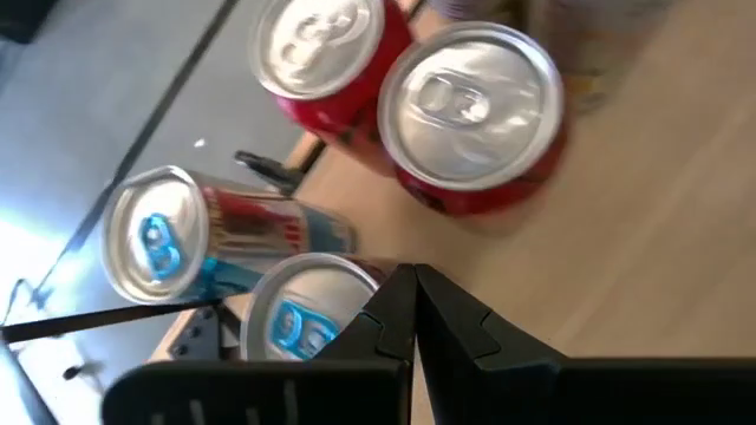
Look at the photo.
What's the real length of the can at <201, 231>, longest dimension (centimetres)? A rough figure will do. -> around 12 centimetres
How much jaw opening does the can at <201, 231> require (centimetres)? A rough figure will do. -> It measures about 5 centimetres.
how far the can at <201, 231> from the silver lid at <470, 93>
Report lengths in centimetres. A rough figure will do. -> 10 centimetres or so.
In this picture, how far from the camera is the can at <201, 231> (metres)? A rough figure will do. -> 0.13 metres.
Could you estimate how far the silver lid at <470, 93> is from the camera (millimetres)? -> Depth: 116 millimetres.
